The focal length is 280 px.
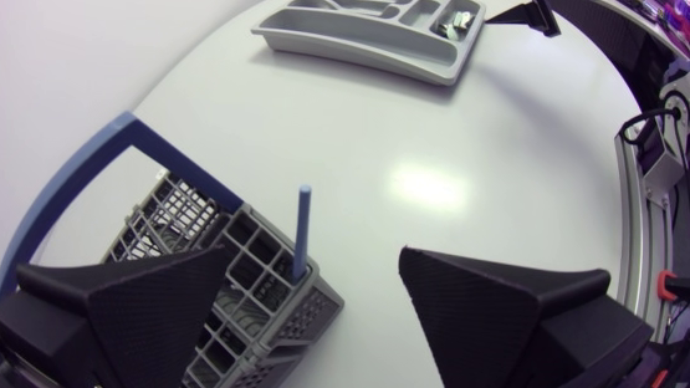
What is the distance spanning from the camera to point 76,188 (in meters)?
0.071

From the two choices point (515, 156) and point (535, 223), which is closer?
point (535, 223)

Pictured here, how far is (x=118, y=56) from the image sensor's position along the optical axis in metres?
0.410

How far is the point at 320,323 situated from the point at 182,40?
709 mm

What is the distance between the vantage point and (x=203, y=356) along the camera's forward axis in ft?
0.388

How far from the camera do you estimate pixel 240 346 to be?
123 millimetres

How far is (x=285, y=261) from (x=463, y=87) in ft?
1.084

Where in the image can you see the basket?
(175,217)

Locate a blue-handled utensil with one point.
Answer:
[301, 229]

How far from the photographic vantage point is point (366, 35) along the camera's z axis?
0.410 metres

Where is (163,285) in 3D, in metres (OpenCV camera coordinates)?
(-0.046, 0.024, 0.059)

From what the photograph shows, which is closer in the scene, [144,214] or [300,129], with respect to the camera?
[144,214]

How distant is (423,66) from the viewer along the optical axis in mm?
319

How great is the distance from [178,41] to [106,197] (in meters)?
0.428

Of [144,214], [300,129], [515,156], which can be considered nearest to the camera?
[144,214]

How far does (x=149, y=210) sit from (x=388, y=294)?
8.29 inches

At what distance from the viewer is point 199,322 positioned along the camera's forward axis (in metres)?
0.079

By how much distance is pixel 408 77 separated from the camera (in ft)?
1.199

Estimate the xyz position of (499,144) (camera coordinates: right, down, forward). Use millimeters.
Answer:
(181, -54, 290)
